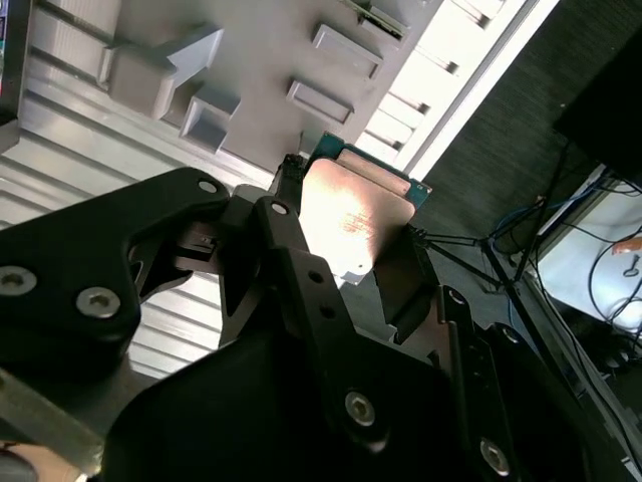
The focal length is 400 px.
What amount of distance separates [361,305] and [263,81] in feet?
4.529

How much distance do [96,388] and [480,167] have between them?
1.360 m

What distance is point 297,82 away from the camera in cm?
32.6

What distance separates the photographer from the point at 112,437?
53 mm

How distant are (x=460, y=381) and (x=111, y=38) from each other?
0.370 m

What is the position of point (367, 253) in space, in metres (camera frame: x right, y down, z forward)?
(0.019, 0.006, 0.155)

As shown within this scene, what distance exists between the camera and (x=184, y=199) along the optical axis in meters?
0.096

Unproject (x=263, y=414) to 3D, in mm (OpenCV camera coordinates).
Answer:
(-9, 28, 62)

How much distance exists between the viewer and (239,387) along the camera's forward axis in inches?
2.54

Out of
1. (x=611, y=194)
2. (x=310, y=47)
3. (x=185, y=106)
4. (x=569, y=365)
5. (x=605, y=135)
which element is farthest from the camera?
(x=611, y=194)

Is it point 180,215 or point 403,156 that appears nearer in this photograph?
point 180,215

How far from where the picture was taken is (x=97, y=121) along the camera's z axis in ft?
1.192

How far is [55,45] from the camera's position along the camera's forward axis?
32.8 cm

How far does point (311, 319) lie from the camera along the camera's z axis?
7.4 centimetres

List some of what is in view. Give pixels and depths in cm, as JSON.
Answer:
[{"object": "cpu", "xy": [353, 211], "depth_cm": 14.4}, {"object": "grey tray", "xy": [252, 70], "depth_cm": 33.1}]

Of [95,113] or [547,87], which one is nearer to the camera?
[95,113]

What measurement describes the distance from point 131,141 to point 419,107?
0.269m

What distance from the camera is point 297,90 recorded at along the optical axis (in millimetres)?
329
